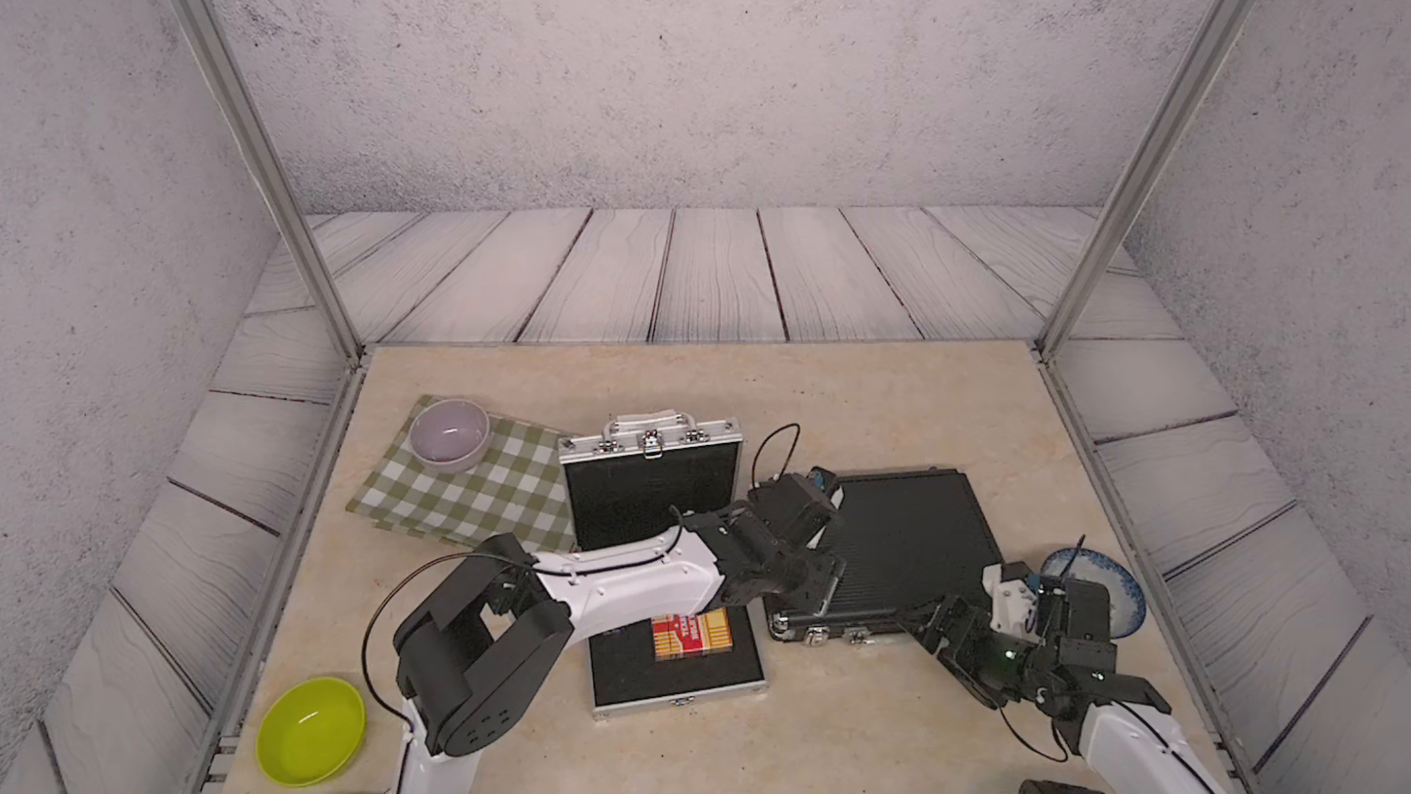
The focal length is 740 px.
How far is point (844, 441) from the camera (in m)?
1.116
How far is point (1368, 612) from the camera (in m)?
0.715
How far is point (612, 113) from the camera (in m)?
0.971
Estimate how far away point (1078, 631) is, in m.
0.675
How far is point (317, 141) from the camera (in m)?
0.988
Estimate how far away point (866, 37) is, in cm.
89.3
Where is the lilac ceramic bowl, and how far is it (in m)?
(447, 436), 1.081 m
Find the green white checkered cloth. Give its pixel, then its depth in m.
(521, 487), 1.052 m
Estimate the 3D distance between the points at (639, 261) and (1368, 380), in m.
0.857
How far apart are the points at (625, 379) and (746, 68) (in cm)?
49.6
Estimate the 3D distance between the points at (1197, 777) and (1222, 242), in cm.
66.3
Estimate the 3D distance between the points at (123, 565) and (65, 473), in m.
0.125
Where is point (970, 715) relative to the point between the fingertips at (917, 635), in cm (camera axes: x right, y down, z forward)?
5.1, 8.3, -2.6
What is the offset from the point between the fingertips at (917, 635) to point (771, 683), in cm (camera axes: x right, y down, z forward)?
-17.1, 5.6, -0.1
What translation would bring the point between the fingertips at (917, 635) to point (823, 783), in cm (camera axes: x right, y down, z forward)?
-12.5, 14.1, -6.5
